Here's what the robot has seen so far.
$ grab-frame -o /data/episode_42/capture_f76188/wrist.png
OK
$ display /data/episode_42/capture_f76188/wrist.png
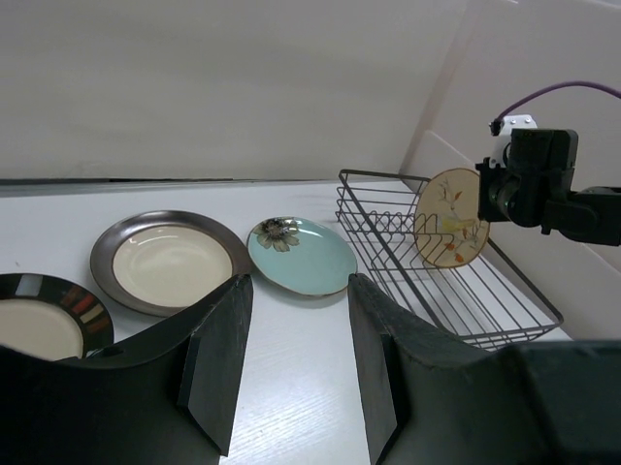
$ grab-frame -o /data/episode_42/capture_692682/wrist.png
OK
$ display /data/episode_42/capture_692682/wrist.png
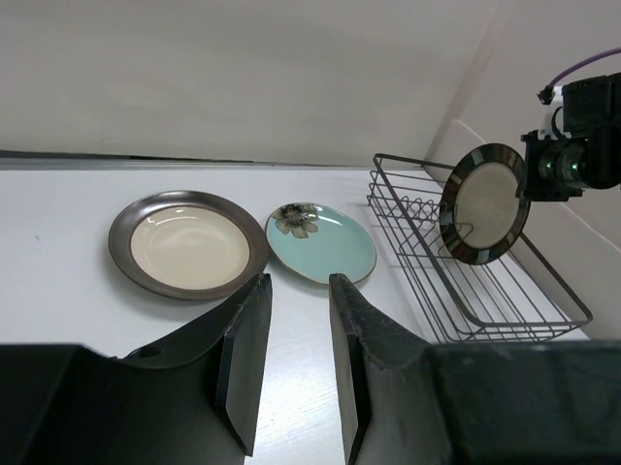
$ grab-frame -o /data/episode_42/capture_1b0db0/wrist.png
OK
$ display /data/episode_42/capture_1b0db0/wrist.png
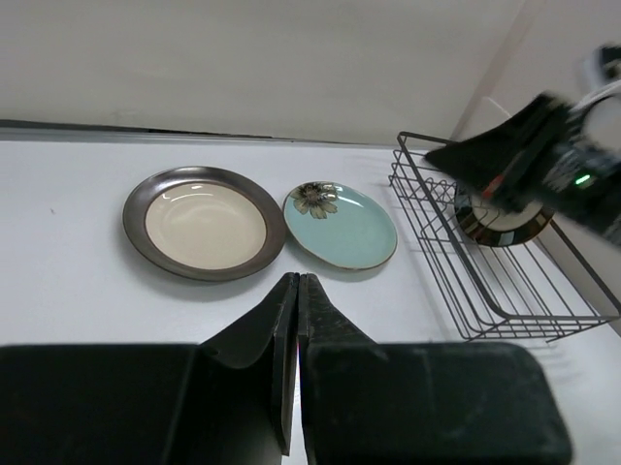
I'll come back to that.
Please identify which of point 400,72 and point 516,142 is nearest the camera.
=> point 516,142
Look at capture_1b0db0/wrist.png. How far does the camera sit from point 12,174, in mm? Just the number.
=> 517
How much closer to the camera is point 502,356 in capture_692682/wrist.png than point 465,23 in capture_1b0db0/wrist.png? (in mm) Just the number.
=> 747
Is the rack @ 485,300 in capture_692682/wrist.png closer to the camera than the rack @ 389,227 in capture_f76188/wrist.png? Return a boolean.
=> true
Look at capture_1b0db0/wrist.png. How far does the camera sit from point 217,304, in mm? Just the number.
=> 477
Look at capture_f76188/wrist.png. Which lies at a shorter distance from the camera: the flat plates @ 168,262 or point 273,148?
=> flat plates @ 168,262
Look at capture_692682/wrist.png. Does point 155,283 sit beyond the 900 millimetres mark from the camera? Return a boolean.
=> false
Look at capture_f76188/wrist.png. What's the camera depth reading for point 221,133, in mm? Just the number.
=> 755
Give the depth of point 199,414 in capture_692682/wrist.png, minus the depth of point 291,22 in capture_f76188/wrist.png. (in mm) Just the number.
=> -618
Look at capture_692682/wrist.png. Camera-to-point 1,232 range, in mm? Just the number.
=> 491
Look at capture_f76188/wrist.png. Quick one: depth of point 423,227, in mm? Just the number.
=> 809
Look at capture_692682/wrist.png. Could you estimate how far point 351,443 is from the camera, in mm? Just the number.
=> 85
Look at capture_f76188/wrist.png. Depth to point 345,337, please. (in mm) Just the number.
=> 572
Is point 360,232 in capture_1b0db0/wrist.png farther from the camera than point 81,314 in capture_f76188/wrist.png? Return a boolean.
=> true
